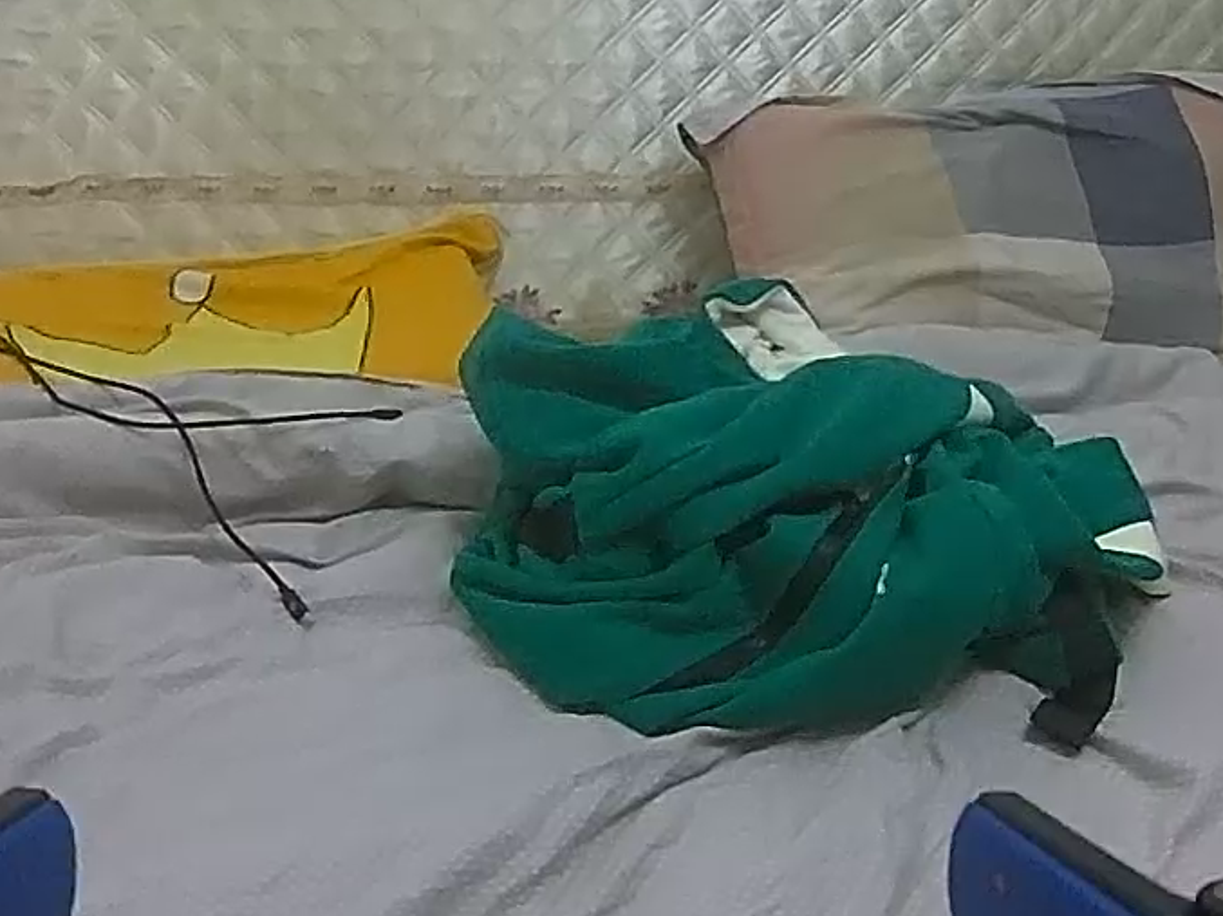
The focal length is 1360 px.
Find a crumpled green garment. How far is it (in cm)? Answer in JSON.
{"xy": [772, 528], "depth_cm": 72.3}
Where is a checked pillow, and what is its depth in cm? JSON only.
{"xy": [1005, 243], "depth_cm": 137.7}
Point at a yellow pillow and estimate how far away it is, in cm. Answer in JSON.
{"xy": [154, 320], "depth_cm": 124.3}
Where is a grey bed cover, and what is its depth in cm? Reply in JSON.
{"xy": [338, 803], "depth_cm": 64.4}
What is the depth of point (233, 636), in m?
0.800
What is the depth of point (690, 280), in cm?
152.7
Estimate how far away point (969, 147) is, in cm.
140.8
